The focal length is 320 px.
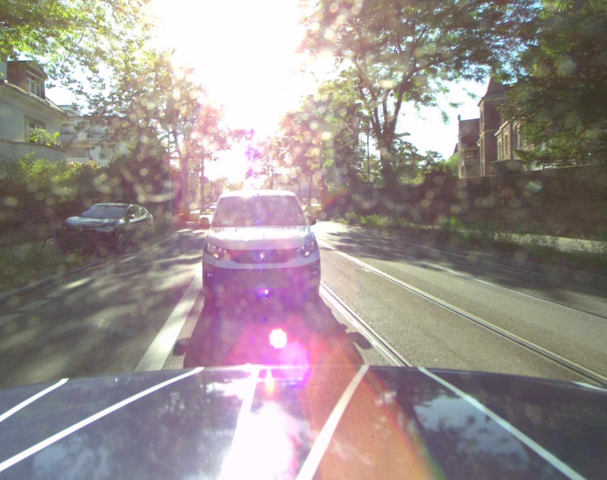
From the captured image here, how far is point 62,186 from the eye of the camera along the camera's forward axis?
13.3 m

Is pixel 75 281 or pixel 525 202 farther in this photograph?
pixel 525 202

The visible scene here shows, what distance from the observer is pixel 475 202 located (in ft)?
50.9

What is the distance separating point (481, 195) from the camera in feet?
49.7

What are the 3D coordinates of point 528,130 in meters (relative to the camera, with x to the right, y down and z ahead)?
(12.26, -6.23, 19.39)

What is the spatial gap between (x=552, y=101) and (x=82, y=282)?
18068mm

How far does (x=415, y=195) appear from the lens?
2031cm

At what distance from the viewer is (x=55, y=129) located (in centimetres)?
1963

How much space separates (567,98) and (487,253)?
362 inches

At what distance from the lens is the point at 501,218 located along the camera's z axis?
14074 millimetres

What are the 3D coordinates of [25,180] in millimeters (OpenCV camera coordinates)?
(-14807, -3088, 14751)

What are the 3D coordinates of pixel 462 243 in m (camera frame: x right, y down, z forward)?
(5.05, 0.03, 11.50)

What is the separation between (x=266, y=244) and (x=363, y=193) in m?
24.5

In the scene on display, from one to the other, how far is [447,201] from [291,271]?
1519cm

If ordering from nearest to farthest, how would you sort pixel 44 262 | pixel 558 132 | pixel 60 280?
1. pixel 60 280
2. pixel 44 262
3. pixel 558 132

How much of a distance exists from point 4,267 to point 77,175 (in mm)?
14140

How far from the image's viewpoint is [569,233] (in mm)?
11625

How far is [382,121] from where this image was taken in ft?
48.7

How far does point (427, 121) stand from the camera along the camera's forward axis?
62.9ft

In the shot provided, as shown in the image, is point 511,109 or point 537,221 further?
point 511,109

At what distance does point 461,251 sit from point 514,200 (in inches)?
179

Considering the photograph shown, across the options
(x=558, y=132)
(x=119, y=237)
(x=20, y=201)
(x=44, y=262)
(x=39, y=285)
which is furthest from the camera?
(x=558, y=132)
